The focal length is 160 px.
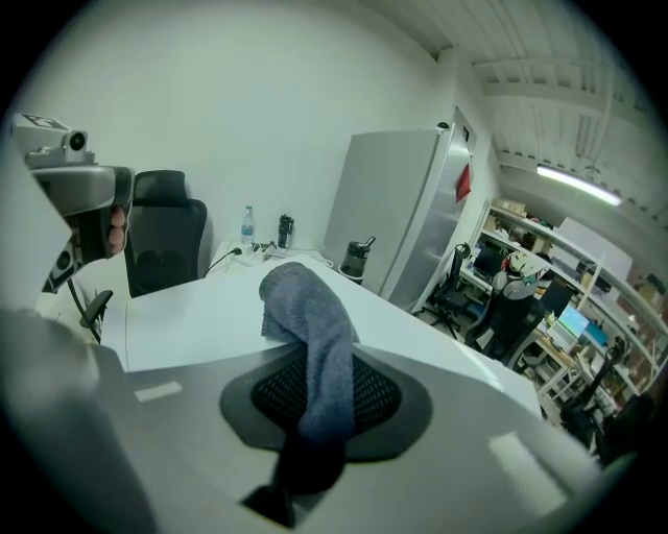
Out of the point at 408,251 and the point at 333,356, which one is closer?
the point at 333,356

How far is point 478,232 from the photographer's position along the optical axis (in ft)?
6.654

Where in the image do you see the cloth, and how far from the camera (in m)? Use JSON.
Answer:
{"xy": [313, 334], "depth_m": 0.084}

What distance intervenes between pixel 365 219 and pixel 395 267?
0.879 feet

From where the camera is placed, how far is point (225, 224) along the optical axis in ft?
2.604

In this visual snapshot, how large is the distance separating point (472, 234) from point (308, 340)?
313.4 cm

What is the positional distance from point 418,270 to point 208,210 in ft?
3.726

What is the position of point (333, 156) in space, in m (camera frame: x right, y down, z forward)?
(0.004, -0.657, 0.842)

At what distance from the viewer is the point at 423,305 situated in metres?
1.927

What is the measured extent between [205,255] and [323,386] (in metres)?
1.084

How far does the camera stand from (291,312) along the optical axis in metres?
0.093

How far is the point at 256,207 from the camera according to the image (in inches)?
32.25

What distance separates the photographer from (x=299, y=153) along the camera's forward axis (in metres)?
0.764

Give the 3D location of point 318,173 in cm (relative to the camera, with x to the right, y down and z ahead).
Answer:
(-8.3, -55.1, 86.4)

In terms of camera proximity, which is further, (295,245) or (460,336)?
(460,336)

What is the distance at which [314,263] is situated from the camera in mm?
278

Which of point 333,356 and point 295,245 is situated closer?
point 333,356

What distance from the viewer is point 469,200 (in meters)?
1.267
